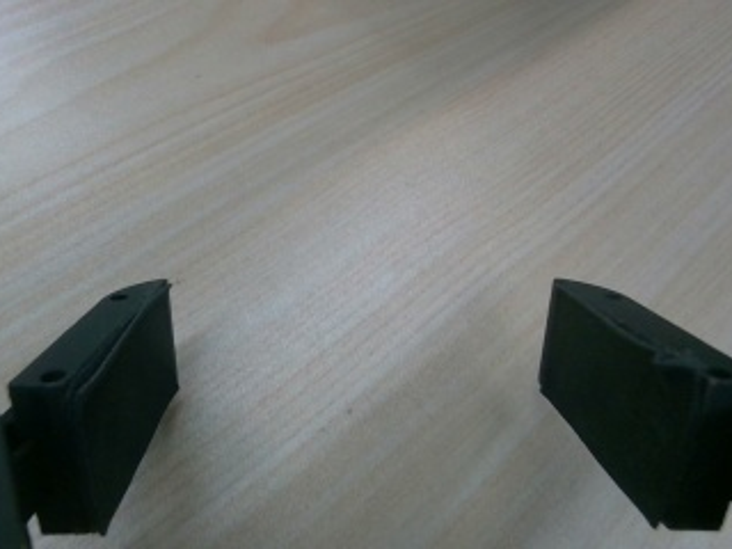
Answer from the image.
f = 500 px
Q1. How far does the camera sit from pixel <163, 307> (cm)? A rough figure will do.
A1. 8 cm, roughly.

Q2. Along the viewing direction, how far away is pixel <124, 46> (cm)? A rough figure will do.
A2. Its depth is about 15 cm.

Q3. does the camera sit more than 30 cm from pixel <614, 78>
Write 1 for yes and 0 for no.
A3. 0

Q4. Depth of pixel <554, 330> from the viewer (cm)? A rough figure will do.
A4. It's about 9 cm away.

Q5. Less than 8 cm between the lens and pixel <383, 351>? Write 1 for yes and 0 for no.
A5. 0

